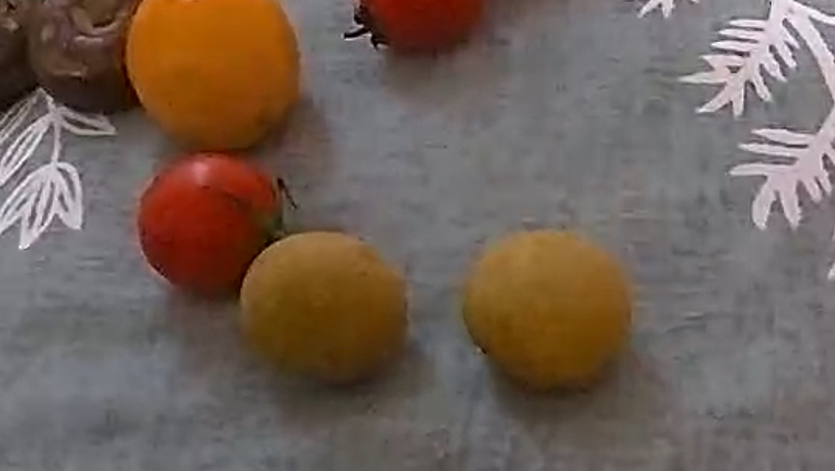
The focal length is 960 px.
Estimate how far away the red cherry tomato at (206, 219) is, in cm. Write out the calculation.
Real size: about 2.7 cm
Edges: (162, 276), (250, 164)
Size in pixels = sqrt((250 - 162)^2 + (276 - 164)^2) = 142 px
Depth = focal length * real size / size in pixels = 960 * 2.7 / 142 = 18.3 cm
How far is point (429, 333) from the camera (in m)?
0.167
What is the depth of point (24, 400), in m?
0.167
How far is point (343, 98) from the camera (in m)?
0.211
